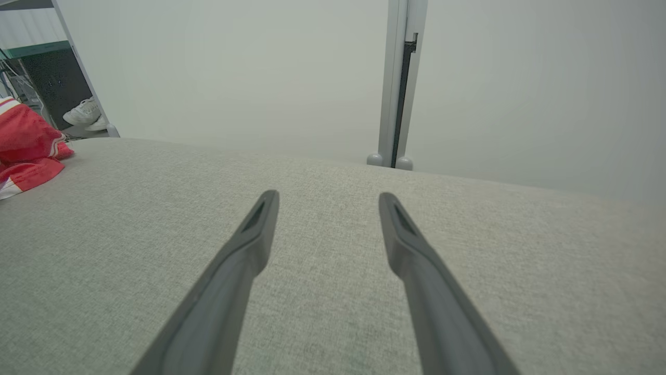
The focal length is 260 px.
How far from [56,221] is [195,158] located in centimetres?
16.5

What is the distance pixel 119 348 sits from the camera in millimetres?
139

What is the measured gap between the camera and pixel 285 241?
0.21m

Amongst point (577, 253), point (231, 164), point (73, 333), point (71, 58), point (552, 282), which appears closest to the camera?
point (73, 333)

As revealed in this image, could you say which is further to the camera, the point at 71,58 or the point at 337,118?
the point at 71,58

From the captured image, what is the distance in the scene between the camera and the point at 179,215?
238mm

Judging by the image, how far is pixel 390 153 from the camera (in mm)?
611

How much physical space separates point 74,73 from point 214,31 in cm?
166.6

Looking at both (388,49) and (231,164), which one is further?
(388,49)

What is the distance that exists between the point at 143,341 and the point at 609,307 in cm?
29.0

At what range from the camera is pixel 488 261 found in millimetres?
188

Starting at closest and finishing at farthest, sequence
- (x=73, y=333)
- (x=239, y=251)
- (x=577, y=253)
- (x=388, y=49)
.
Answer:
(x=239, y=251) < (x=73, y=333) < (x=577, y=253) < (x=388, y=49)

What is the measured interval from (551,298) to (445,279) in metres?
0.16

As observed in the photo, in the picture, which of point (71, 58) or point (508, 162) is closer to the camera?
point (508, 162)

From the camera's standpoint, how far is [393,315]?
15.3cm

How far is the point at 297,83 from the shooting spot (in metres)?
0.59

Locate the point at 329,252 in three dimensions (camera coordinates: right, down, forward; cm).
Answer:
(-0.2, 5.2, 19.6)

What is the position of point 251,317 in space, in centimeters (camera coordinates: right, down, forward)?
(-5.0, 8.1, 15.4)

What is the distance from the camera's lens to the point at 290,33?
0.53 meters

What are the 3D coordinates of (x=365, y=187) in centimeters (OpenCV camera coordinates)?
(3.7, 0.3, 28.2)

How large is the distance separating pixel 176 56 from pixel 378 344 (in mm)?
797

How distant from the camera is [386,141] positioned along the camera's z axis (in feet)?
1.96

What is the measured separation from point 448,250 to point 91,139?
63.5cm
